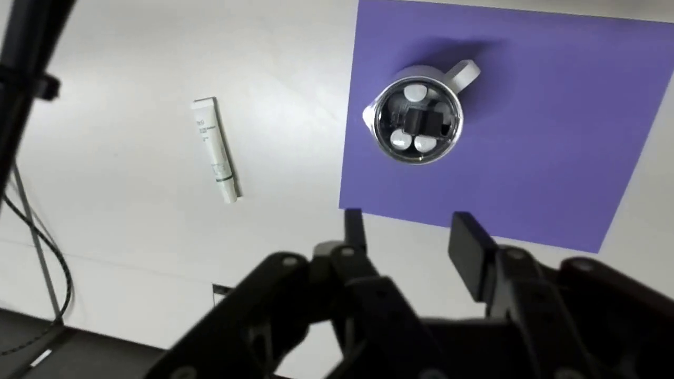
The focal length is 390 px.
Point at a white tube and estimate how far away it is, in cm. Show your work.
Position in the image: (213, 144)
Endpoints: (201, 100), (228, 203)
Span in the image = sqrt((228 - 201)^2 + (203 - 100)^2) = 106 px
Actual span: about 14.3 cm
Distance = focal length * actual span / span in the image = 390 * 14.3 / 106 = 52.6 cm
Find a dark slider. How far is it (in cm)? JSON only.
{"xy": [423, 122], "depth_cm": 36.8}
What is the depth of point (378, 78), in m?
0.452
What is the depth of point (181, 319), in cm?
68.9
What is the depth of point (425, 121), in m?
0.368
